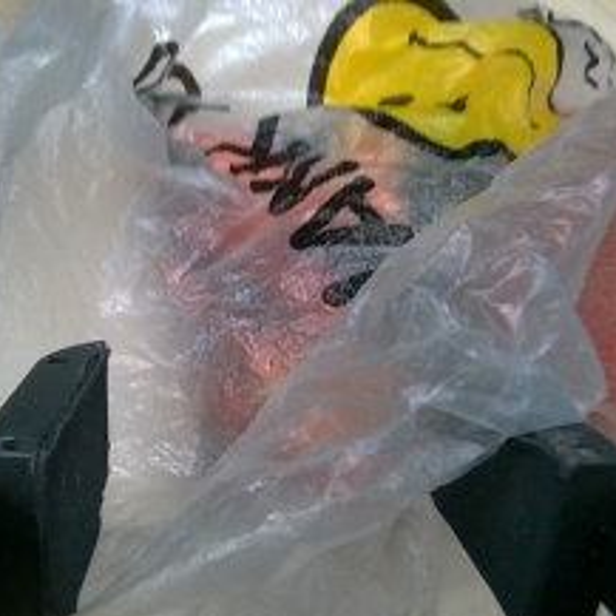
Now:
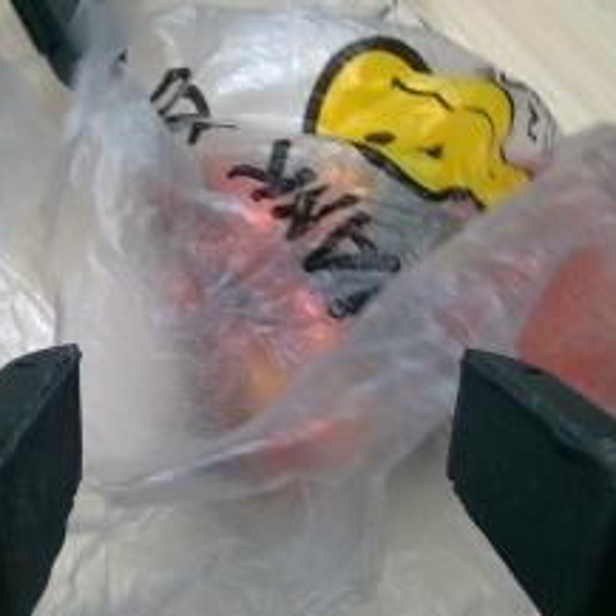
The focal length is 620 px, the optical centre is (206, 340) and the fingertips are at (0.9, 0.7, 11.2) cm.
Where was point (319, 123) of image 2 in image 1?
[326, 94]
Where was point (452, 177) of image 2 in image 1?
[479, 130]
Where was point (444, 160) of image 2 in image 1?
[468, 112]
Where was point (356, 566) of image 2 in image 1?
[399, 597]
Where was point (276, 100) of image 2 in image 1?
[276, 73]
